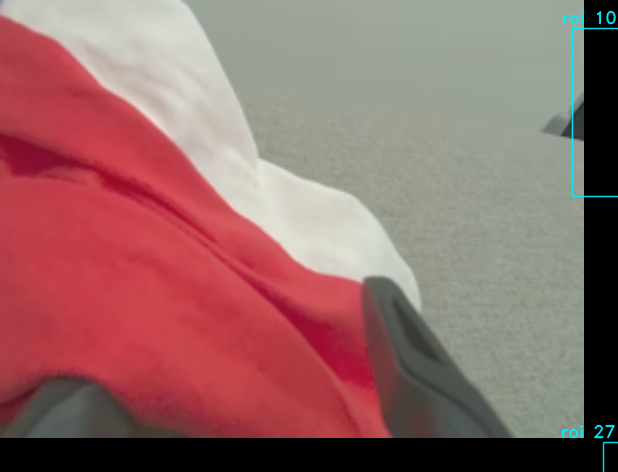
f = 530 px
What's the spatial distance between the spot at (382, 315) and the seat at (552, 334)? 0.201m
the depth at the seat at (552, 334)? 0.260m
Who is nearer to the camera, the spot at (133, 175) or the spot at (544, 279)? the spot at (133, 175)
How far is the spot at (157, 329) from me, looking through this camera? 0.090m
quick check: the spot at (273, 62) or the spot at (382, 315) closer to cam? the spot at (382, 315)
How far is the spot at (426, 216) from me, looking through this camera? 0.302m
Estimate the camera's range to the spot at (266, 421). 0.096m
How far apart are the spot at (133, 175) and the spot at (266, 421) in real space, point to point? 0.059m
